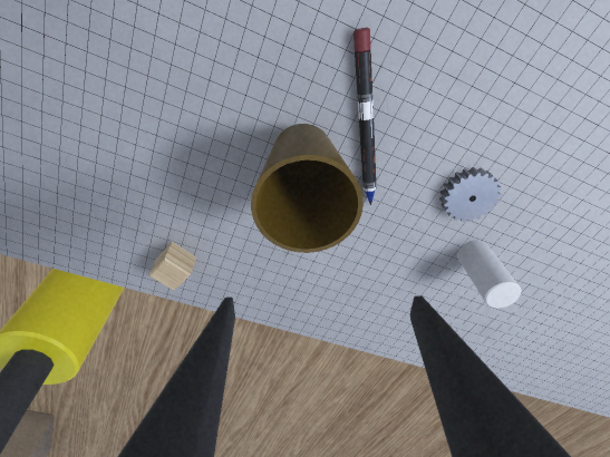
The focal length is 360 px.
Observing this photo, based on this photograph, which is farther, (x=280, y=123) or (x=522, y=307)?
(x=522, y=307)

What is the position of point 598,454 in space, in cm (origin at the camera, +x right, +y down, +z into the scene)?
(149.1, 115.1, 187.8)

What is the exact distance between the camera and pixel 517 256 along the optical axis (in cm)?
35.2

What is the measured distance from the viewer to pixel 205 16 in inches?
9.20

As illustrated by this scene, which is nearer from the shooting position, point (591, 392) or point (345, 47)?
point (345, 47)

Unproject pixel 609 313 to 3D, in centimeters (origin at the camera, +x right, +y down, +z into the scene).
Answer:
(32.8, 9.2, 40.0)

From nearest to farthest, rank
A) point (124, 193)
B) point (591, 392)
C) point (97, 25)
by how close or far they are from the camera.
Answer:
1. point (97, 25)
2. point (124, 193)
3. point (591, 392)

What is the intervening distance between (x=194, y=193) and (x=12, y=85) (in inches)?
5.62

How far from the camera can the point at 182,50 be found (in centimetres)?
24.4

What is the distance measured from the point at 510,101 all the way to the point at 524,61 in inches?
1.06

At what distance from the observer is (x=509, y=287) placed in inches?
11.45

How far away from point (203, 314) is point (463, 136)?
44.46 inches

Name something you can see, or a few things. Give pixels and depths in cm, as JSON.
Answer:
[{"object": "gear", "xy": [470, 194], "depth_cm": 30.0}, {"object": "cup", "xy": [306, 193], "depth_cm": 27.8}, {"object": "pen", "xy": [365, 108], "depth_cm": 25.9}, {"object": "cylinder", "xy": [489, 274], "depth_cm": 30.1}, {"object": "block", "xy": [173, 266], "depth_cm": 31.0}]

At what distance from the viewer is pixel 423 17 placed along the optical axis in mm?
239

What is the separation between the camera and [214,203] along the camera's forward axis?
1.012 feet

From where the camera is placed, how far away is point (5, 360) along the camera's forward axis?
1.250 ft

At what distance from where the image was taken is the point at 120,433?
5.389 ft

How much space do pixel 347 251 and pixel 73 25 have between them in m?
0.27
